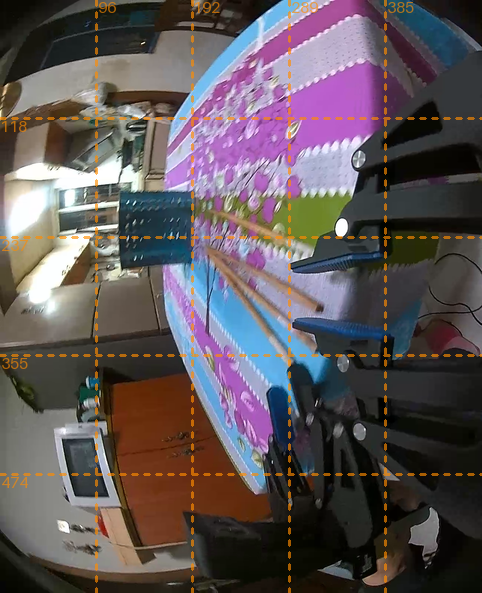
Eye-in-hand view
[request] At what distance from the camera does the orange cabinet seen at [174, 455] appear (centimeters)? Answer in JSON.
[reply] {"value_cm": 70.8}
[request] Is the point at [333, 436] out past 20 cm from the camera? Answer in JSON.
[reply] {"value": false}
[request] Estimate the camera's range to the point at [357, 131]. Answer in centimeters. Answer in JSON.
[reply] {"value_cm": 9.5}
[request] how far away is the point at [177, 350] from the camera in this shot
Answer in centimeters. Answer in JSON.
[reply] {"value_cm": 114.6}
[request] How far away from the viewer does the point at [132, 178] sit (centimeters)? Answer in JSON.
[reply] {"value_cm": 290.2}
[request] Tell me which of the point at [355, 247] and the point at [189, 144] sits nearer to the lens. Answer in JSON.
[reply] {"value": "point at [355, 247]"}
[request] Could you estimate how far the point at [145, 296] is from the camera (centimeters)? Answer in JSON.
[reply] {"value_cm": 123.0}
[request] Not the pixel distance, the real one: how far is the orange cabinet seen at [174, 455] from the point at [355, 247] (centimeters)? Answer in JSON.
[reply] {"value_cm": 96.6}
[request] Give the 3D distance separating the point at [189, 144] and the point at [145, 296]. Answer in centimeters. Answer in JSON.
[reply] {"value_cm": 100.1}
